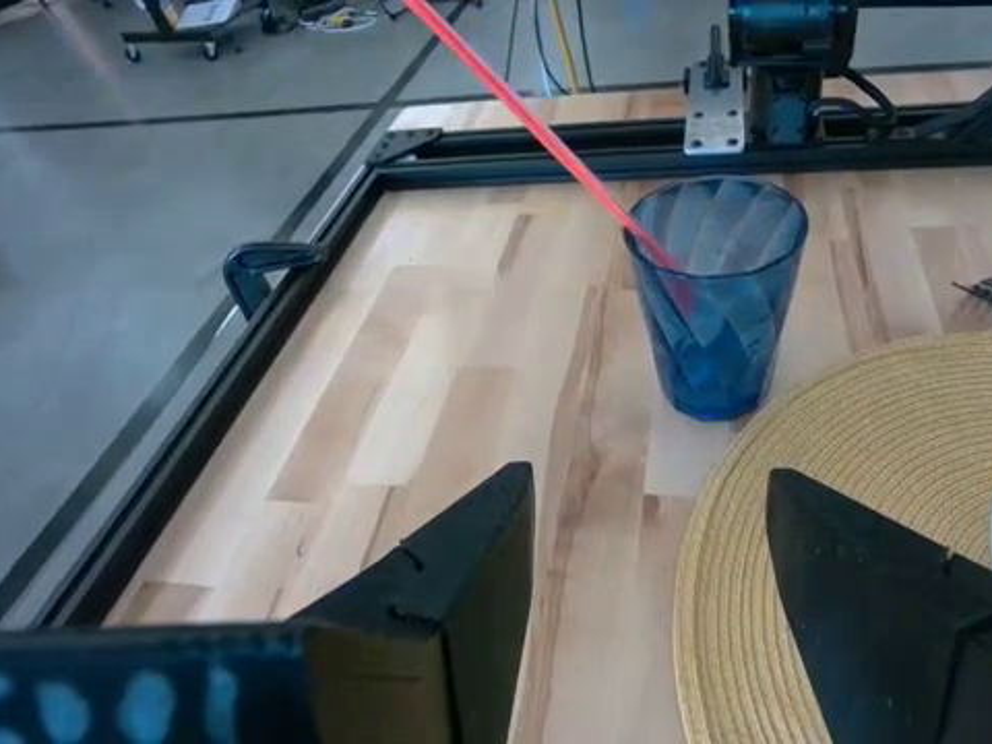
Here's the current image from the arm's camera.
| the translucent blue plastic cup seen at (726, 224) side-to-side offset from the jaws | right: 58 millimetres |
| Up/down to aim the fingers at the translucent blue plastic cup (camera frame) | up |
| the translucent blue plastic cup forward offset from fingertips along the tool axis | 267 millimetres |
